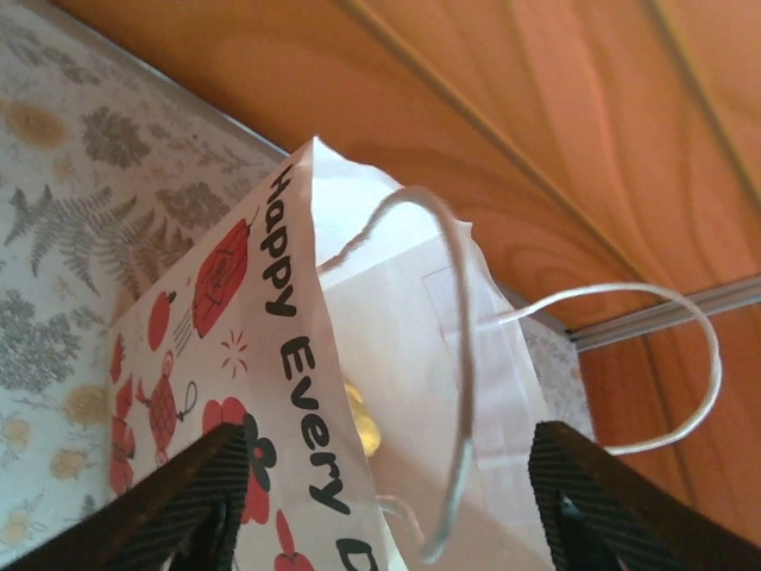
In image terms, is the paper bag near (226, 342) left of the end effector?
Yes.
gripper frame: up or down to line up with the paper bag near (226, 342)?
For pointing at the paper bag near (226, 342), the required vertical shift in the gripper's frame is down.
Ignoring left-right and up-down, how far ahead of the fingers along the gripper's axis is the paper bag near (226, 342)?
Along the gripper's pointing direction, the paper bag near (226, 342) lies ahead of the fingertips by 89 mm.
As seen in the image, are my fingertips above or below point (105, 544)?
In the image, the fingertips are above point (105, 544).
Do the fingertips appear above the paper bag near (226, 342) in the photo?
No.
